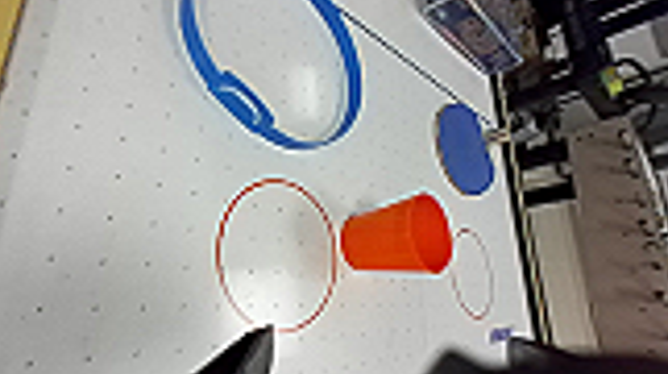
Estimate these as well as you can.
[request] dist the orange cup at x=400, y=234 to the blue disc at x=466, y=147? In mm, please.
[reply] 341
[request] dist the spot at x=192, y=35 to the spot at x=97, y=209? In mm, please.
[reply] 142
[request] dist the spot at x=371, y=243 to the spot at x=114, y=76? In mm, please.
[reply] 233
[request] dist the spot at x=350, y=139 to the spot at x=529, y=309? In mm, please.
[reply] 474
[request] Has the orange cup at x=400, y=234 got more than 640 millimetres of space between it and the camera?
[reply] No
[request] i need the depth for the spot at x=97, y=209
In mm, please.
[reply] 222
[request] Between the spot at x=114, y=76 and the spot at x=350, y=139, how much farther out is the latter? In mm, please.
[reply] 163
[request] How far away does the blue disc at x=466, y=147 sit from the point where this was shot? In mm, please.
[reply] 596
